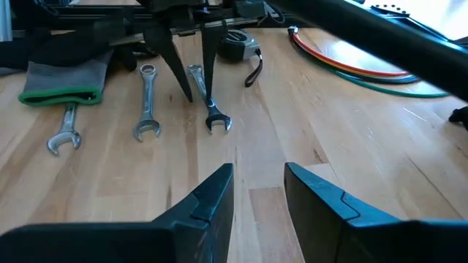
Can you see if the green cuff located at x=63, y=77 is left of the fingertips?
=> Yes
How far sideways must you move the gripper to be aligned with the tape measure located at x=238, y=47? [centimeters]
=> 1.1 centimeters to the left to line up with the tape measure located at x=238, y=47.
What's the forward offset of the green cuff located at x=63, y=77 from the fingertips along the tool axis? [centimeters]
=> I'd say 18.7 centimeters.
